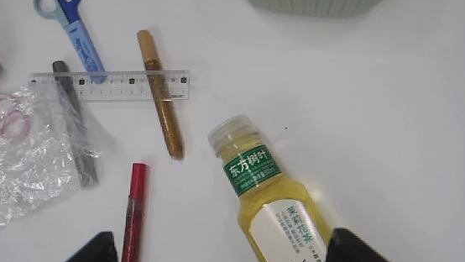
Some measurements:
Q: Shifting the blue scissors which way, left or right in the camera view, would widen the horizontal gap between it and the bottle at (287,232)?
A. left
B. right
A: A
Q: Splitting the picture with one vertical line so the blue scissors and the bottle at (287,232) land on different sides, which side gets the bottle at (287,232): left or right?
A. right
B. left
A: A
